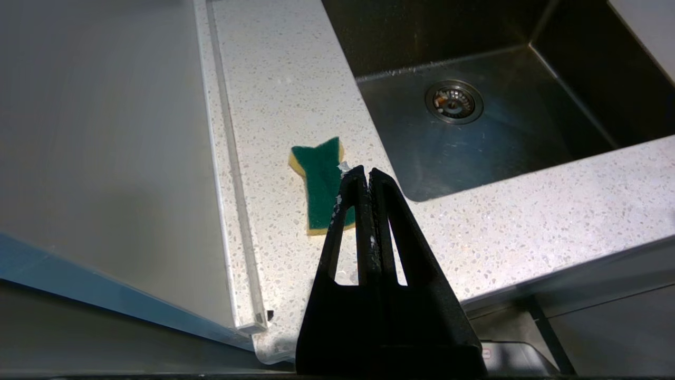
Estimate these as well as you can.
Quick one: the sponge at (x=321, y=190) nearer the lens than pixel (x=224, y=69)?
Yep
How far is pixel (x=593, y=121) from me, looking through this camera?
About 63.9 cm
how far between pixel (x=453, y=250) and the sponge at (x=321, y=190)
About 13.8 cm
